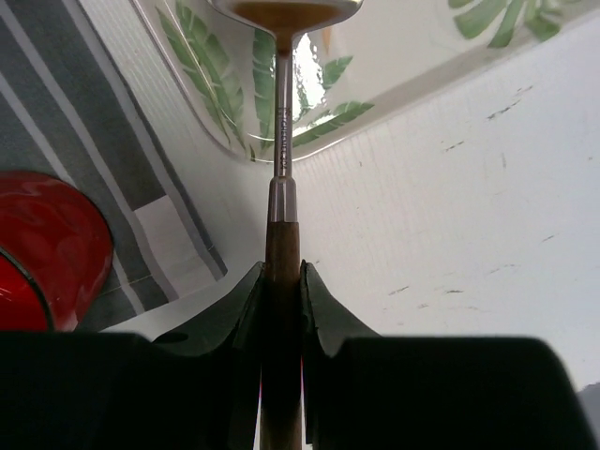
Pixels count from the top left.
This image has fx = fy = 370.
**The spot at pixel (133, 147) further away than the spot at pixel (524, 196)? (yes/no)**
No

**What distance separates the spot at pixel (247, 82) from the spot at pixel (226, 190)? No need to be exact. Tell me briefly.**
That's roughly 6 cm.

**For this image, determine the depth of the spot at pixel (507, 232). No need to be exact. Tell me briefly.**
It's roughly 26 cm from the lens.

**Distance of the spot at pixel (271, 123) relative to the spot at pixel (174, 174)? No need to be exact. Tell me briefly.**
It comes to 6 cm.

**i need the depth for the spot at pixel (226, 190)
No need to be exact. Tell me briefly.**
I'd say 22 cm.

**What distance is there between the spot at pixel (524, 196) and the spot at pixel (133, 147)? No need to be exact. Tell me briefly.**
Roughly 25 cm.

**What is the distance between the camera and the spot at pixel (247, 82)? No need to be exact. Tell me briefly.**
That's 20 cm.

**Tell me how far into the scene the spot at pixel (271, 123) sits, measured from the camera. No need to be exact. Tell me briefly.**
Somewhere near 20 cm.

